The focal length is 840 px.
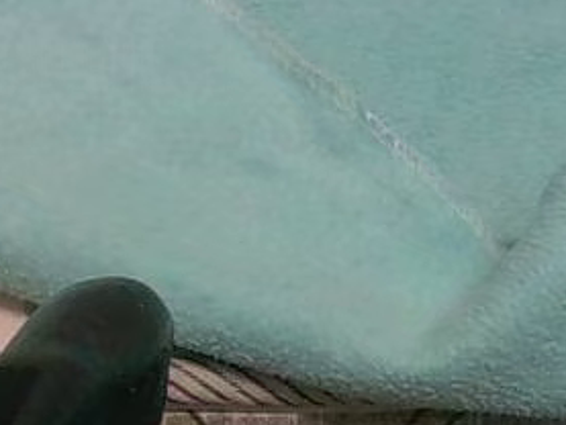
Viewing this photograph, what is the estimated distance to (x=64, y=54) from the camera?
21.9cm

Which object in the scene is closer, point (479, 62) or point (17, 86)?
point (17, 86)

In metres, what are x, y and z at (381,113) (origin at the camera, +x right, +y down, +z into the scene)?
(0.027, -0.027, 0.229)

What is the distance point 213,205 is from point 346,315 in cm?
4.2

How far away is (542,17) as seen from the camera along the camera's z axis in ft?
0.866

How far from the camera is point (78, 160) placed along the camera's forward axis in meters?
0.204

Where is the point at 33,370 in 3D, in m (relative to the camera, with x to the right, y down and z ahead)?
(-0.022, 0.014, 0.075)

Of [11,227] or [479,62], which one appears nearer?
[11,227]

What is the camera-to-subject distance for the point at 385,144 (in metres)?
0.223

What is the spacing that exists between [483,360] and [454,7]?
12.0cm

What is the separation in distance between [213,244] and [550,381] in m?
0.087

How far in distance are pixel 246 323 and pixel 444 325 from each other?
0.047 metres

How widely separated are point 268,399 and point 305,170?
59mm

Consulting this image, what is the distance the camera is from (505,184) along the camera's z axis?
22.2cm

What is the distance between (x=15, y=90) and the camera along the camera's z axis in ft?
0.689

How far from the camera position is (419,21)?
25.2cm

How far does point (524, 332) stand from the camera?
7.61 inches

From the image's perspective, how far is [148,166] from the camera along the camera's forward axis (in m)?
0.206

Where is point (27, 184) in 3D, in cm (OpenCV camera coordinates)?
(-5.8, -0.6, 19.8)

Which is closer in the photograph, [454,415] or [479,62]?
[454,415]

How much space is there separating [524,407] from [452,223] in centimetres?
5.0
